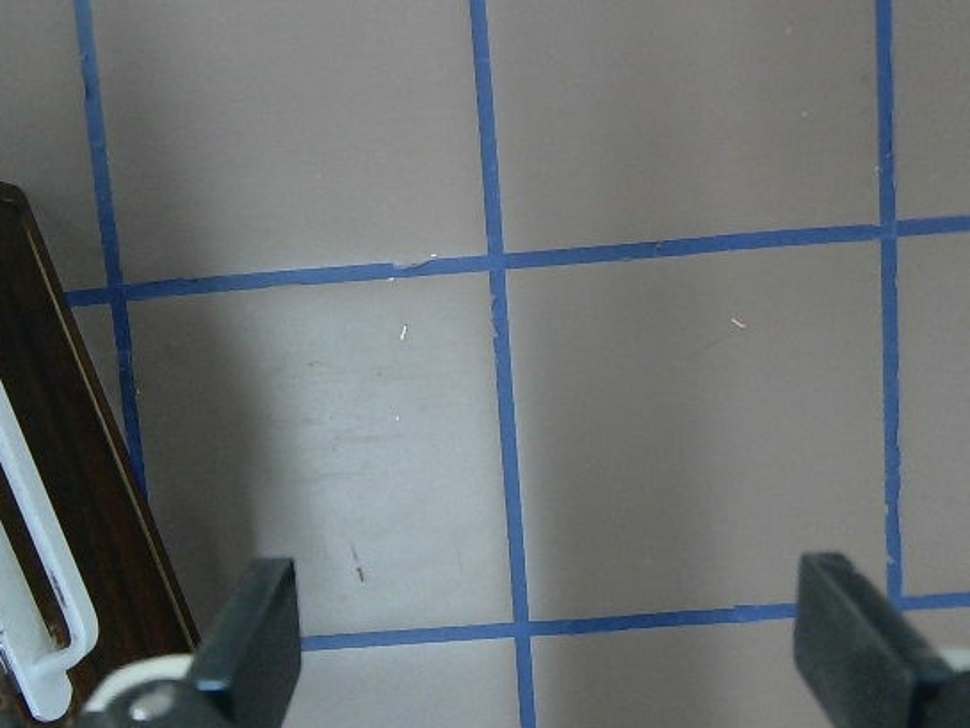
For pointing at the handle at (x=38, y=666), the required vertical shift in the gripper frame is down.
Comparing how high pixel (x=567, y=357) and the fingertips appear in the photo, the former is higher.
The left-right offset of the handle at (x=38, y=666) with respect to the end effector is 8.4 inches to the left.
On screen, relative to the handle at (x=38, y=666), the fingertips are higher.
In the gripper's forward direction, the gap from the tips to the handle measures 7.1 inches.
